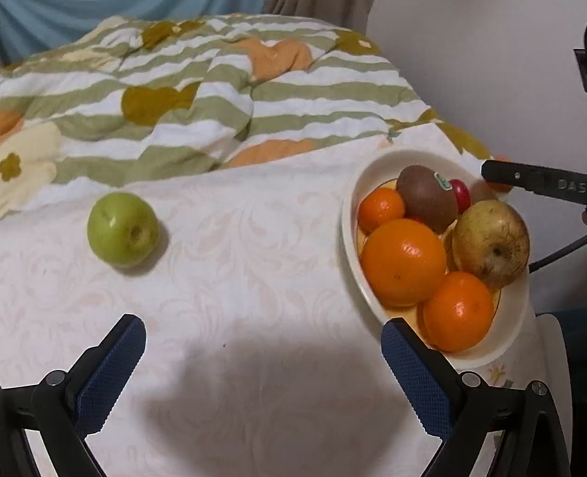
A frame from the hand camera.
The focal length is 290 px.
whether point (451, 70) is farther from the viewer than point (85, 300)
Format: JSON
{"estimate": true}
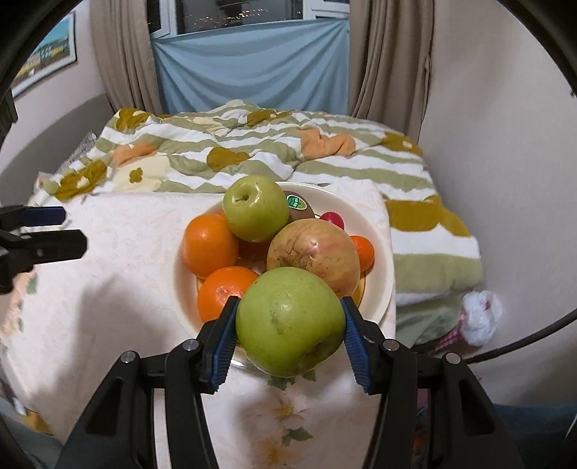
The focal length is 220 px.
whether point (307, 344) is farther from the viewer than point (228, 112)
Format: JSON
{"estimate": false}
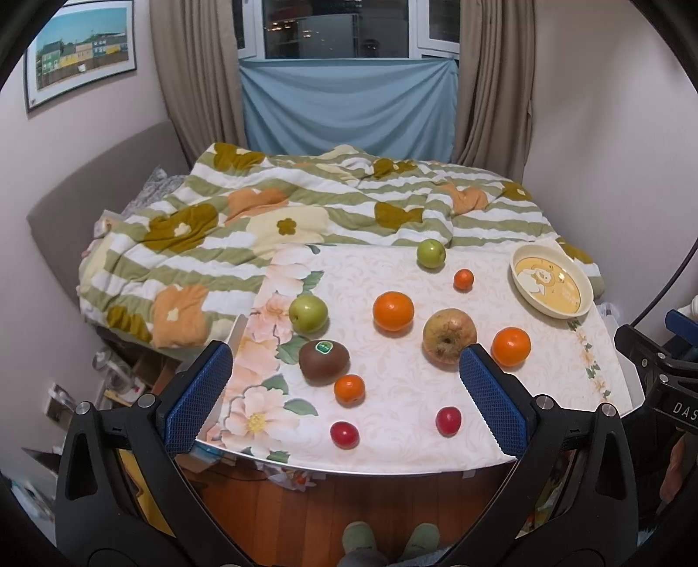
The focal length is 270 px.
whether point (350, 451) is farther from the viewer than point (545, 183)
Format: JSON
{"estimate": false}
